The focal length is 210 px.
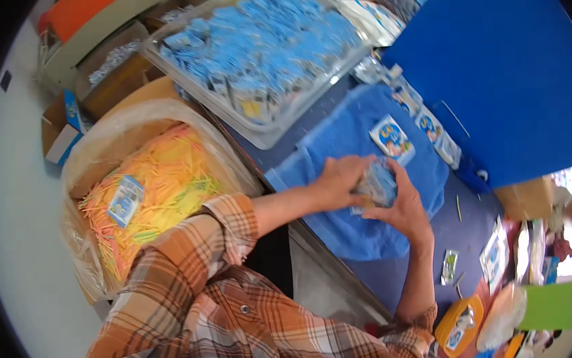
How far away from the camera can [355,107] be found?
17.22 inches

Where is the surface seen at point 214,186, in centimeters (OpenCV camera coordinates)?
(-15.0, 1.4, 42.1)

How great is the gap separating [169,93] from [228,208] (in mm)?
278

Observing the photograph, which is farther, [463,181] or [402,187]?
[463,181]

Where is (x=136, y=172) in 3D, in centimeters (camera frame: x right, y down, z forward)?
(-34.6, -1.8, 39.1)

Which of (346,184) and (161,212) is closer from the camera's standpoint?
(346,184)

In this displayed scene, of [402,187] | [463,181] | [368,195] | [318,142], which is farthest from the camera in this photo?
[463,181]

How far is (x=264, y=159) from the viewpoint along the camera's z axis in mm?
395

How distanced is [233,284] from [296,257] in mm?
731

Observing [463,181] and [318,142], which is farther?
[463,181]

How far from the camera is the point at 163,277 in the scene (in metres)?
0.165

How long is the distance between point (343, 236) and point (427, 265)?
0.170m

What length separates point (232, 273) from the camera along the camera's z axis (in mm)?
344

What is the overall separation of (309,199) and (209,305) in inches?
8.08

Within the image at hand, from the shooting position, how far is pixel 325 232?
385 millimetres

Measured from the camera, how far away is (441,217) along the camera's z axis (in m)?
0.455

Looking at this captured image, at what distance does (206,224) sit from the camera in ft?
0.785

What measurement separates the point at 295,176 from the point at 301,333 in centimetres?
27.1

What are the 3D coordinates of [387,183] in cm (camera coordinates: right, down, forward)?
(16.9, 0.7, 32.1)

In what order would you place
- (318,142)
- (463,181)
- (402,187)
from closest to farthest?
(402,187)
(318,142)
(463,181)

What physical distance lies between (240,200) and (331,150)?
231 millimetres

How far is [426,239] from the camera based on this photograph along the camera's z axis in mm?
280

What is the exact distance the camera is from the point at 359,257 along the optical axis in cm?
37.0
